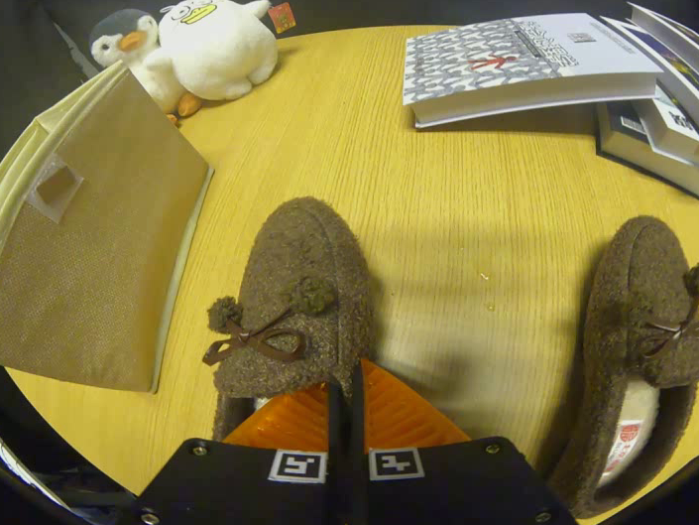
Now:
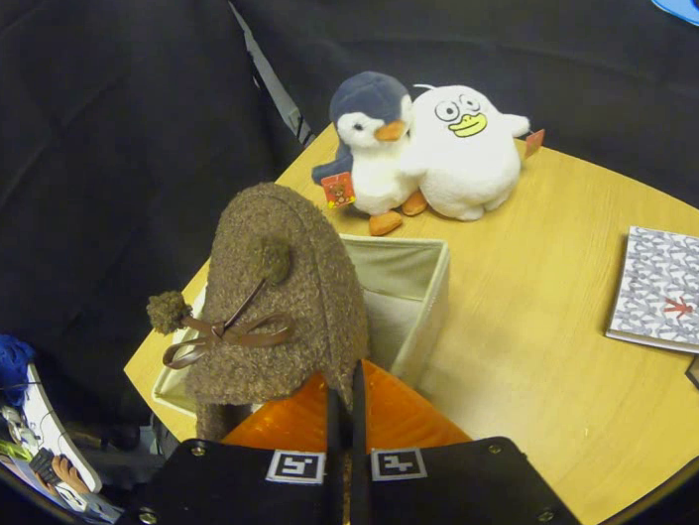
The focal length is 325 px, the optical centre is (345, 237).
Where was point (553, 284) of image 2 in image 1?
[331, 109]
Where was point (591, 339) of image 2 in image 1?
[400, 139]
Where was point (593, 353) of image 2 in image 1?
[411, 153]
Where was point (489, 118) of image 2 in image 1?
[220, 5]
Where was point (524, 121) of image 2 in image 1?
[263, 2]
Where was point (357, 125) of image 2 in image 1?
[103, 45]
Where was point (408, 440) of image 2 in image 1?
on the gripper
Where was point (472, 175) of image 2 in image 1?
[208, 47]
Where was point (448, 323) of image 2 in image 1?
[222, 181]
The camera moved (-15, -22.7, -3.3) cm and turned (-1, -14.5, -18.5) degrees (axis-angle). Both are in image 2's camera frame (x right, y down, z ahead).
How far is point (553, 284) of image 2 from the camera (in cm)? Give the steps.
In image 1: (331, 109)
Lens distortion: too large to triangulate
Depth ≈ 36.3 cm
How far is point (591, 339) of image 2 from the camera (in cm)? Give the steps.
In image 1: (400, 139)
Lens distortion: too large to triangulate
Depth ≈ 30.3 cm
